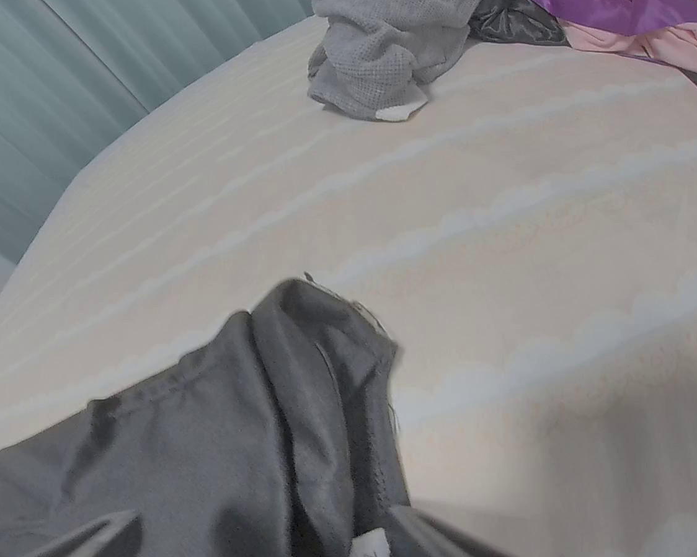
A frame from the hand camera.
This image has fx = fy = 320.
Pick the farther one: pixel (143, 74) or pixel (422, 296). pixel (143, 74)
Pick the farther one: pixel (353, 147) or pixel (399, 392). pixel (353, 147)
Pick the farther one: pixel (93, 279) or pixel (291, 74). pixel (291, 74)
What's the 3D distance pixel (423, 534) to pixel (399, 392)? about 2.2 in
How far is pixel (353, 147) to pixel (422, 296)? about 5.8 in
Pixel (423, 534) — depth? about 2.9 in
